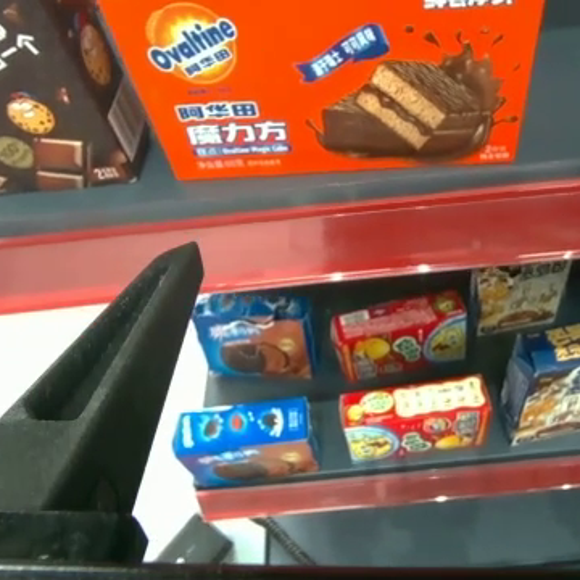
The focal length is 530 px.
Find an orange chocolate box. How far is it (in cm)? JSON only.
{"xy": [332, 81], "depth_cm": 21.6}
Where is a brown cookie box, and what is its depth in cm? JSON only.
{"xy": [4, 89], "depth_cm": 21.7}
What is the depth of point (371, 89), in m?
0.22
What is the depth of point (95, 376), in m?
0.09
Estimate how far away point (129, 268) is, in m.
0.25
